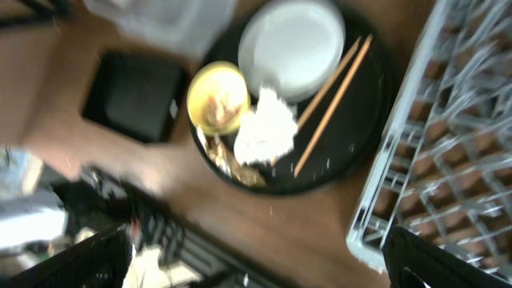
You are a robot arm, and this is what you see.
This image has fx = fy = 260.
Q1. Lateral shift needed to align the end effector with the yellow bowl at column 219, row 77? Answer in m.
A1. Close to 0.067 meters to the left.

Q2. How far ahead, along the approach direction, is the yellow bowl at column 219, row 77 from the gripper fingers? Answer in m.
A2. 0.422 meters in the pointing direction.

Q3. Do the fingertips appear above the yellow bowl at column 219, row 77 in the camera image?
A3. No.

